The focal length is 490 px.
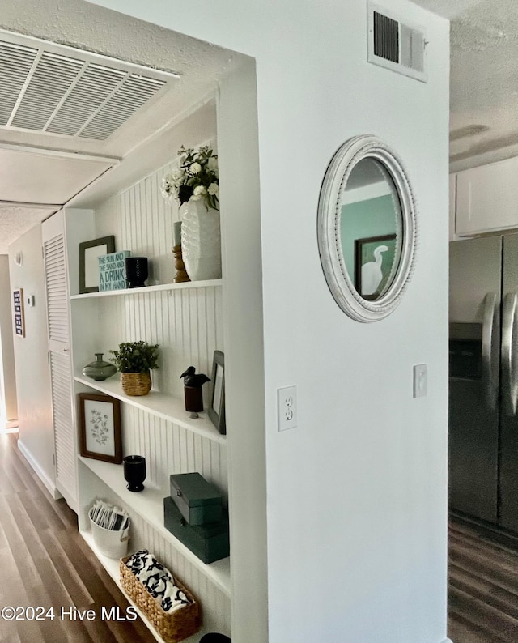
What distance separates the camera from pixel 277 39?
1.29 meters

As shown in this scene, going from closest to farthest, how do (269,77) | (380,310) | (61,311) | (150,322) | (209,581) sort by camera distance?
1. (269,77)
2. (380,310)
3. (209,581)
4. (150,322)
5. (61,311)

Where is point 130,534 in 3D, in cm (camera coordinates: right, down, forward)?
(-75, 124, 286)

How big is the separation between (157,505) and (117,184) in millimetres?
1625

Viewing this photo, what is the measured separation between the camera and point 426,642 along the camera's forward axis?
5.88 ft

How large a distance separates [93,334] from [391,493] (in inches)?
87.8

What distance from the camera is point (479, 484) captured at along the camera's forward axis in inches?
120

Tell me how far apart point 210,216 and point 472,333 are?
6.86 ft

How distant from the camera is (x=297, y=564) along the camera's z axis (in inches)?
54.4

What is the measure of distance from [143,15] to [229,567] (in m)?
1.64

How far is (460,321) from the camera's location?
3.13m

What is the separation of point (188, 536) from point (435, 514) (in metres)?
0.91

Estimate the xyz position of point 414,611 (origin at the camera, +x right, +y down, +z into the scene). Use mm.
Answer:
(552, 1026, 1733)

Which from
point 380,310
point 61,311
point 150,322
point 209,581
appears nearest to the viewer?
point 380,310

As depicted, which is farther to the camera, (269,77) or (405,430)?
(405,430)

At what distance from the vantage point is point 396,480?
1.65m

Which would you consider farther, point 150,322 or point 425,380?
point 150,322

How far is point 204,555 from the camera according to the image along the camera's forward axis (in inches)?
67.6

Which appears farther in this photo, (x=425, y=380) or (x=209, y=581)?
(x=209, y=581)

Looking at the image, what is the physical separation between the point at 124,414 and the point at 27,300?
2.37 metres

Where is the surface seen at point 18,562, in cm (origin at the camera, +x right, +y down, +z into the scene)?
(-144, 144, 293)

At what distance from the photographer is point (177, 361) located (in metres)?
2.30

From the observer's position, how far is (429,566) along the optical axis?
1.78 m
